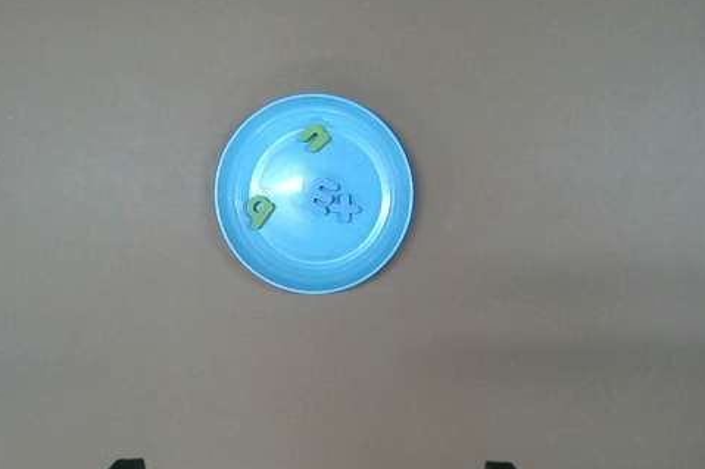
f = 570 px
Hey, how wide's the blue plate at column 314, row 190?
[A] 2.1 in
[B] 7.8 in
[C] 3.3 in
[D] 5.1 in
B
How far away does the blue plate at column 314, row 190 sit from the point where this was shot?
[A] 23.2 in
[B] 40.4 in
A
